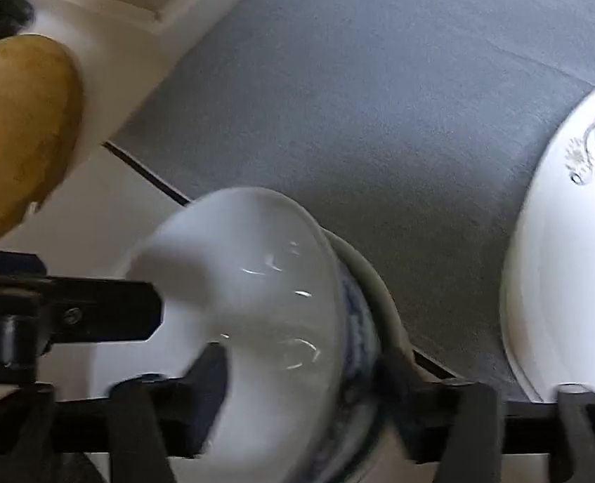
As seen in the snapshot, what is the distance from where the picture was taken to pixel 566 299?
20.3 centimetres

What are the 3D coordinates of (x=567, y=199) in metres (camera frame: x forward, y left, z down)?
(0.219, -0.123, -0.019)

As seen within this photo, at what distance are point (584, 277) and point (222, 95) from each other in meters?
0.257

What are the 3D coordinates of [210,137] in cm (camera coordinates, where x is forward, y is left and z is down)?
(34.1, 5.7, -6.8)

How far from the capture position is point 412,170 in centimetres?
29.0

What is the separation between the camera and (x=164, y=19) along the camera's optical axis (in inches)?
13.48

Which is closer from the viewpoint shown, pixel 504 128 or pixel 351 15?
pixel 504 128

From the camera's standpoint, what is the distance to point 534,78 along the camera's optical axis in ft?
0.964

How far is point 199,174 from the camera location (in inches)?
12.95

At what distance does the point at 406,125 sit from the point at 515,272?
13.1 centimetres

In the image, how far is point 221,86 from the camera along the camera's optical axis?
0.358 metres

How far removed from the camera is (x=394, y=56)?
1.088ft

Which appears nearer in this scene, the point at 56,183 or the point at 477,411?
the point at 477,411

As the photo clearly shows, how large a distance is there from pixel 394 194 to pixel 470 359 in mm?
100

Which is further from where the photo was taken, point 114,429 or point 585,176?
point 585,176

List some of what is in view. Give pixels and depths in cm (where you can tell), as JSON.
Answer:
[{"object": "mat", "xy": [381, 45], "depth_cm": 33.8}, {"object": "blue-patterned bowl", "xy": [360, 347]}]

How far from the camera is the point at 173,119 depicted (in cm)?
35.6

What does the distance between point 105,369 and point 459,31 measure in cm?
29.9
